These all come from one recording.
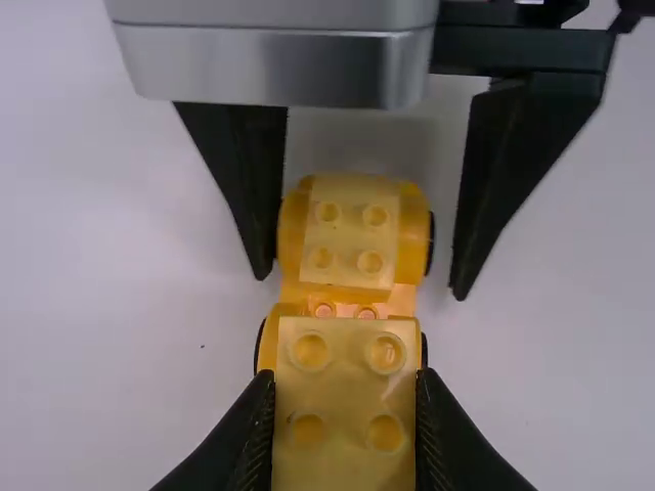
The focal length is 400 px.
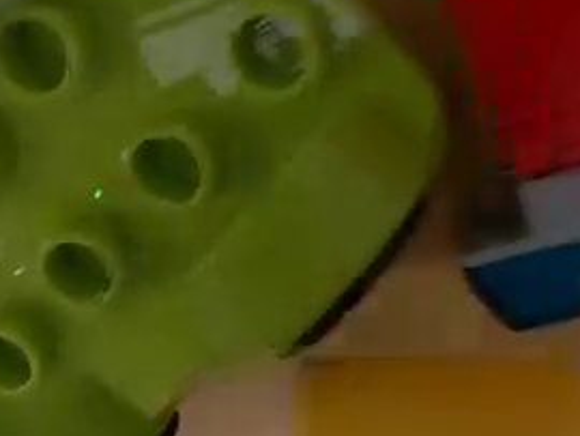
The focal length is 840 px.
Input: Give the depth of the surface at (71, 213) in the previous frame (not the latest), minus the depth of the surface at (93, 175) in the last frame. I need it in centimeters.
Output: 9.9 centimeters
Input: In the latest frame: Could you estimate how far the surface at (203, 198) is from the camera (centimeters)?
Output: 8.4 centimeters
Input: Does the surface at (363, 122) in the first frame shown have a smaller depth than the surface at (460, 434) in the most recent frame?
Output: no
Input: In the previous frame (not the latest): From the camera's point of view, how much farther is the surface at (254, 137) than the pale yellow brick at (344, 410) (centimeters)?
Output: 4.2 centimeters
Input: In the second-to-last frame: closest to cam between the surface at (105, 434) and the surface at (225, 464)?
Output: the surface at (225, 464)
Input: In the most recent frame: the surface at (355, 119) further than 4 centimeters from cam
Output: yes
